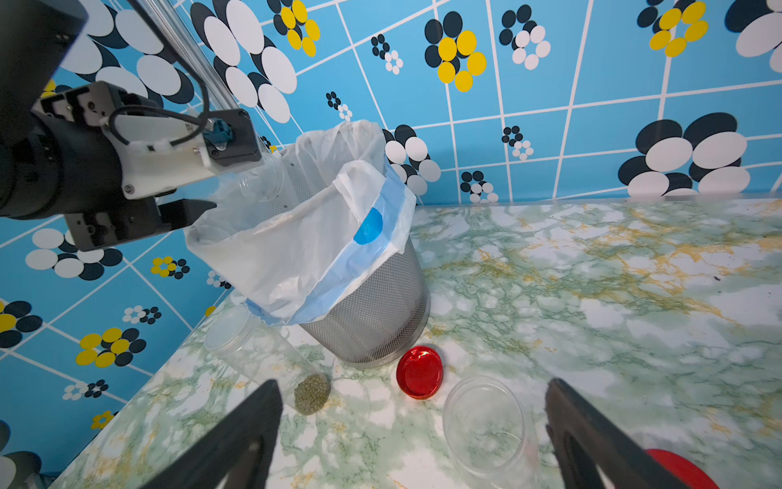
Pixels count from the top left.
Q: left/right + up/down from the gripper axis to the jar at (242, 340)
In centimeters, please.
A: To line the gripper up with the jar at (242, 340) in its own frame, it should move 18.2 centimeters to the left and 13.9 centimeters down.
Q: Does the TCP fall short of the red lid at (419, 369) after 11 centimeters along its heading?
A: yes
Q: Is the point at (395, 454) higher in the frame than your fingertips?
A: No.
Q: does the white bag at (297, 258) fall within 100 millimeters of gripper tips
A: no
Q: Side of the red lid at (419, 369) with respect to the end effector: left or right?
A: That's right.
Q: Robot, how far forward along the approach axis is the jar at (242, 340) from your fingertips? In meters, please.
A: About 0.157 meters along the axis.
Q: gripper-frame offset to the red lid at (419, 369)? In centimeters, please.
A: Using the gripper's own axes, the move from the fingertips to the red lid at (419, 369) is 1.7 centimeters to the right, 23.3 centimeters down and 20.2 centimeters forward.
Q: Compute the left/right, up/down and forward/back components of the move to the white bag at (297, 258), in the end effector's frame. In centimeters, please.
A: Go 10.1 centimeters to the left, 3.8 centimeters down and 15.1 centimeters forward.
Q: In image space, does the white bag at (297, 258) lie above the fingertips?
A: Yes.
